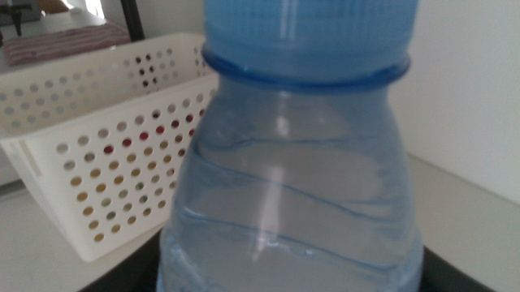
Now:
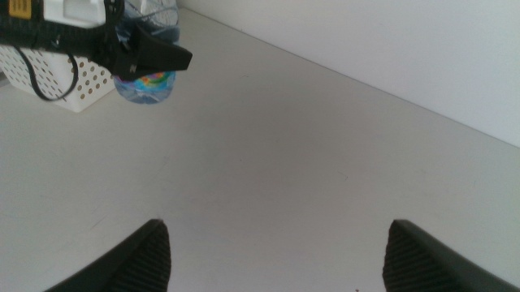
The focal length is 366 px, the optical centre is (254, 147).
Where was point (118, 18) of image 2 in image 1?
moved
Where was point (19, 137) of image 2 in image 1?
out of view
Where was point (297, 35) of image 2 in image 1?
[484, 161]
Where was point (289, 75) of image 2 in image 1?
[465, 235]
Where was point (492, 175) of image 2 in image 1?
out of view
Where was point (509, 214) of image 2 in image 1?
out of view
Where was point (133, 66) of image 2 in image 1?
moved
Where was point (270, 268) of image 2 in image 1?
out of view
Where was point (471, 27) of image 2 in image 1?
out of view
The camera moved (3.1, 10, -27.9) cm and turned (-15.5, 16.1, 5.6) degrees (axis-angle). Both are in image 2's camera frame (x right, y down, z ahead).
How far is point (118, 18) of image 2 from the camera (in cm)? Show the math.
Same point in image 1: it moved, so can't triangulate
Depth ≈ 29.8 cm
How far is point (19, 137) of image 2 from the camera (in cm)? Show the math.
Same point in image 1: out of view, so can't triangulate
Depth ≈ 53.7 cm
